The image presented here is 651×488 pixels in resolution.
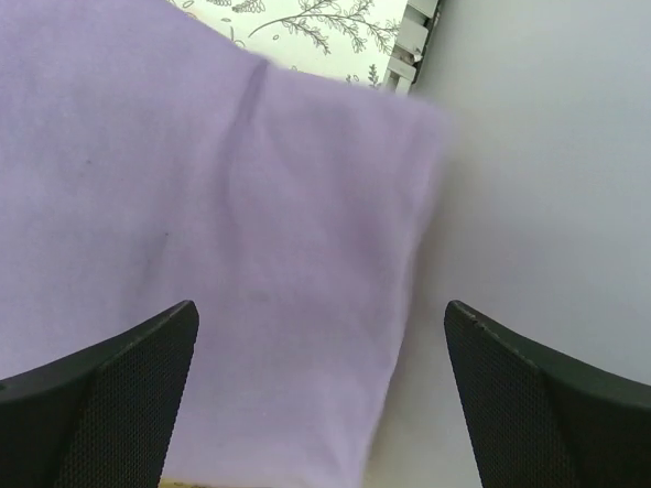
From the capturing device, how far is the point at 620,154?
185 millimetres

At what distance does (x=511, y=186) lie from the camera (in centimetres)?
23.5

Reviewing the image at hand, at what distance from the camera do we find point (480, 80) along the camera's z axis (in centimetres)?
27.6

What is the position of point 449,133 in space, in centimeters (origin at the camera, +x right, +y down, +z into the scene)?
(8.4, -7.4, 29.2)

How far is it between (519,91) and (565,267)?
108mm

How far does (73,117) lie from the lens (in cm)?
20.3

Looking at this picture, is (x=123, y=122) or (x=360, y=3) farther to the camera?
(x=360, y=3)

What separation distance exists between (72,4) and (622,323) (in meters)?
0.277

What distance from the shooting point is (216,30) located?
0.809ft

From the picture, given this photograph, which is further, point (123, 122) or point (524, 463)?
point (123, 122)

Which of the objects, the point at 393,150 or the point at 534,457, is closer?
the point at 534,457

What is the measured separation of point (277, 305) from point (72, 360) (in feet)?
0.565

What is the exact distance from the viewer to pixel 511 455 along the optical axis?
0.311 ft

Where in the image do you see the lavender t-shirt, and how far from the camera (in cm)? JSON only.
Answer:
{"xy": [192, 248], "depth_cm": 23.7}

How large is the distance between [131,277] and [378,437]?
187 mm

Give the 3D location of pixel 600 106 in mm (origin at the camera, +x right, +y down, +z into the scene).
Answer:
(127, -63, 199)

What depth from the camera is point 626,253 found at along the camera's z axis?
174 millimetres

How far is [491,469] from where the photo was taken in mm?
106
